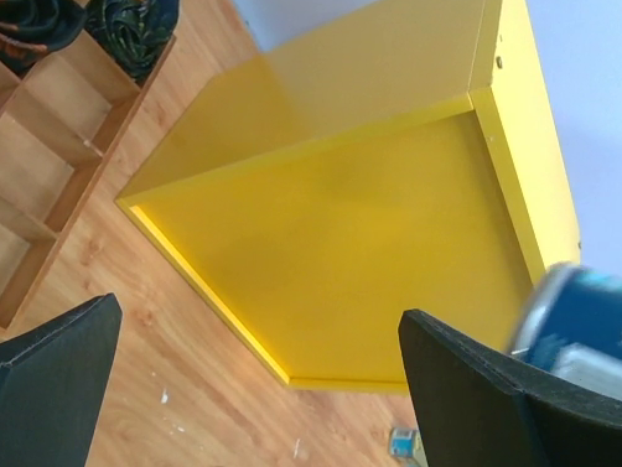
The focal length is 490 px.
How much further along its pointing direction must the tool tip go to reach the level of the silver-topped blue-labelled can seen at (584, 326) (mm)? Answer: 19 mm.
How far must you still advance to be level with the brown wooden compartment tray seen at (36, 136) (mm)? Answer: 257 mm or so.
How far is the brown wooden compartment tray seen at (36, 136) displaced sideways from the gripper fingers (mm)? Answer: 197 mm left to line up with the brown wooden compartment tray seen at (36, 136).
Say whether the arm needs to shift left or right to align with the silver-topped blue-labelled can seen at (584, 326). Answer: Right, that's it.
